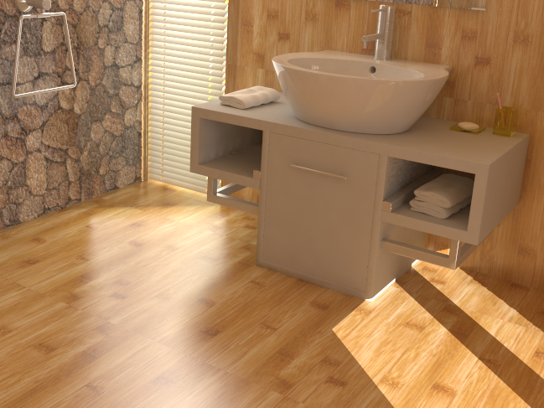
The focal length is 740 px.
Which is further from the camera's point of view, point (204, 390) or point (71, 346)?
point (71, 346)

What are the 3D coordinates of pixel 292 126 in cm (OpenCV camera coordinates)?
(7, -27, 262)

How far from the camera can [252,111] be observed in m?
2.81

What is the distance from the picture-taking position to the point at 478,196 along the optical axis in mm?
2337

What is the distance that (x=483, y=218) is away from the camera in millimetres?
2369

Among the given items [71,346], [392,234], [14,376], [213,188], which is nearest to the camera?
[14,376]

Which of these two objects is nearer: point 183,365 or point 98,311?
point 183,365

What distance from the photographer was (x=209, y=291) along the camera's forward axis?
2.63 m

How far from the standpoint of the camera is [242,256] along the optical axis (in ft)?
9.62

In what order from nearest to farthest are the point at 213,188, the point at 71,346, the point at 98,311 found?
1. the point at 71,346
2. the point at 98,311
3. the point at 213,188

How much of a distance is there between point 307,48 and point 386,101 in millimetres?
713

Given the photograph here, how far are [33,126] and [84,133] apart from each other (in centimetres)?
30

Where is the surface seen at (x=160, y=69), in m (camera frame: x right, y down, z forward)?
(-0.53, -0.64, 3.51)

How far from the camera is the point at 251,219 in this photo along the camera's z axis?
3.32 m

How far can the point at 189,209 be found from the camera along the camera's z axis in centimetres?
339

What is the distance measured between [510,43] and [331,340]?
1.22 meters

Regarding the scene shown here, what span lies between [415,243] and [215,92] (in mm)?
1138

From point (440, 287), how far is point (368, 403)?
832 millimetres

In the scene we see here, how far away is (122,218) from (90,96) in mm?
559

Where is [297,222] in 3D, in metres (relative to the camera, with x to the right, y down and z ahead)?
(0.09, 0.07, 2.71)

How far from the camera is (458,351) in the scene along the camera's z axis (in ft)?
7.76

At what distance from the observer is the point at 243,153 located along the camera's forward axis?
3.07m

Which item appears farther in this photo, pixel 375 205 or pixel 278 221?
pixel 278 221
